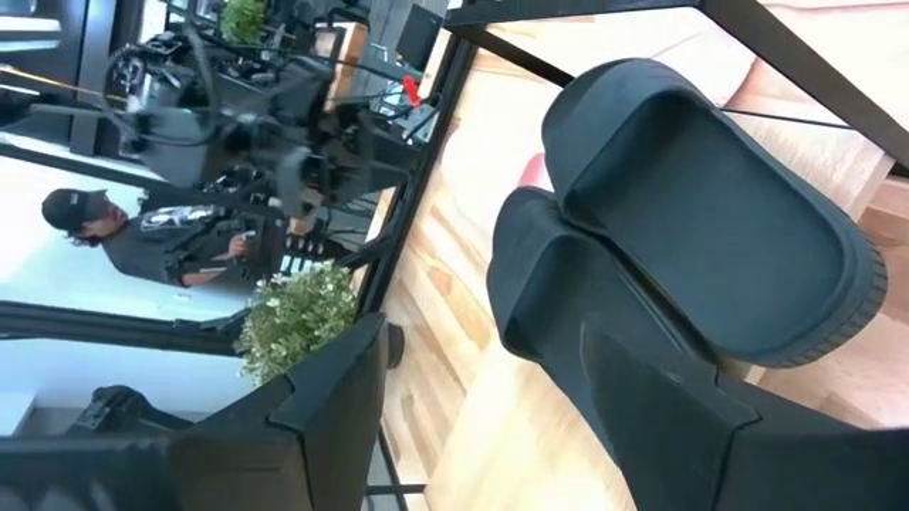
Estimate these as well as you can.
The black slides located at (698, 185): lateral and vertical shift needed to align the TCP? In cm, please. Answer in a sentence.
11.2 cm to the right and 0.7 cm up should do it.
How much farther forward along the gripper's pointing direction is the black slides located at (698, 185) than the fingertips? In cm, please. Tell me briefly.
About 13.1 cm.
